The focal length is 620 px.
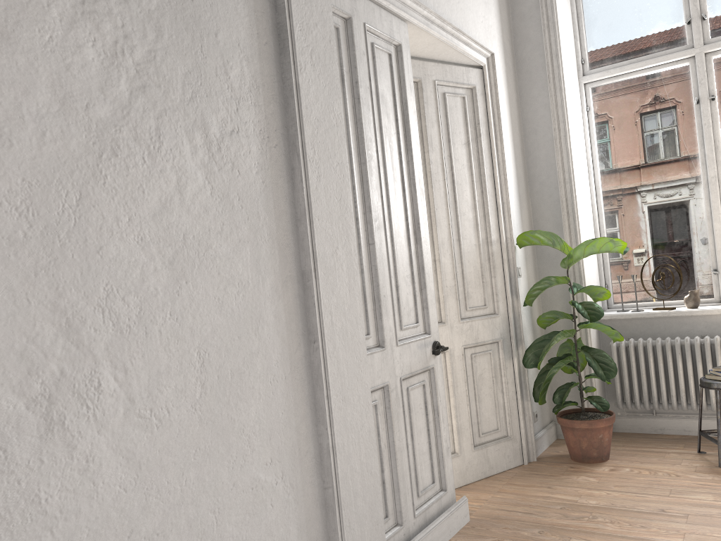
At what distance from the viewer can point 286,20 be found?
8.11 ft

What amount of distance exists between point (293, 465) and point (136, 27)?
5.25 ft

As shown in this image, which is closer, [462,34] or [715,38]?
[462,34]

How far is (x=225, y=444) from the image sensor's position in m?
2.07

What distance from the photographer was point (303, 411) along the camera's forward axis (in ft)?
7.95

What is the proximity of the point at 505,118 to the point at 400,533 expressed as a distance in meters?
3.08

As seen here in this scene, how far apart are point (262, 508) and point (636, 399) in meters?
3.50

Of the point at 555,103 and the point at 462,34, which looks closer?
the point at 462,34

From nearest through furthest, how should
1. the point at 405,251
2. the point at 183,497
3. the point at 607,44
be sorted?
the point at 183,497, the point at 405,251, the point at 607,44

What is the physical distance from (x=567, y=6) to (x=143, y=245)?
14.8 ft

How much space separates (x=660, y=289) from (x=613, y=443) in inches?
48.3

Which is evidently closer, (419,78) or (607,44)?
(419,78)

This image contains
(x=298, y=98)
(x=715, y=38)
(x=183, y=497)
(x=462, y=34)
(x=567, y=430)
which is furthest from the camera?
(x=715, y=38)

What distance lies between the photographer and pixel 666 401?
4.61 meters

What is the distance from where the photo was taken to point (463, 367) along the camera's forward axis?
13.6 ft

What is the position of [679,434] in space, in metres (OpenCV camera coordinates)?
(2.41, 1.19, 4.71)

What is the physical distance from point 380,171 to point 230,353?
137 centimetres

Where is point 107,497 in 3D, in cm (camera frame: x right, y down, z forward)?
(-69, 60, 170)

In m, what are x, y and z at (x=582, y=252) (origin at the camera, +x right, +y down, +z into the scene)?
(1.55, -0.16, 4.34)

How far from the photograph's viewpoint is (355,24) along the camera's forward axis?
3.05 meters

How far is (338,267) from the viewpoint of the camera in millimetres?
2703

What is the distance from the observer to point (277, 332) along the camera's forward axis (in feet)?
7.66

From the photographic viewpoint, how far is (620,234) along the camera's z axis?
511 cm
